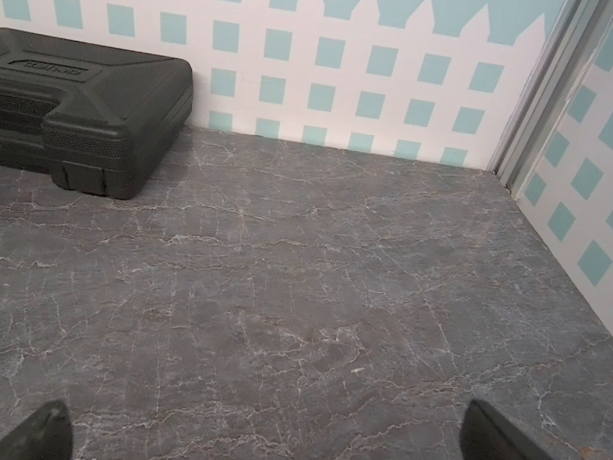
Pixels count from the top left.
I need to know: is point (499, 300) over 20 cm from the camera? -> Yes.
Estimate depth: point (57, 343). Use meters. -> 0.224 m.
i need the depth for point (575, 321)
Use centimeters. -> 32.5 cm.
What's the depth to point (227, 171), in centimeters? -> 39.4 cm.
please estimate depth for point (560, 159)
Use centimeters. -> 46.2 cm.
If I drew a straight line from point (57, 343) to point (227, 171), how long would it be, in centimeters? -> 21.7 cm.
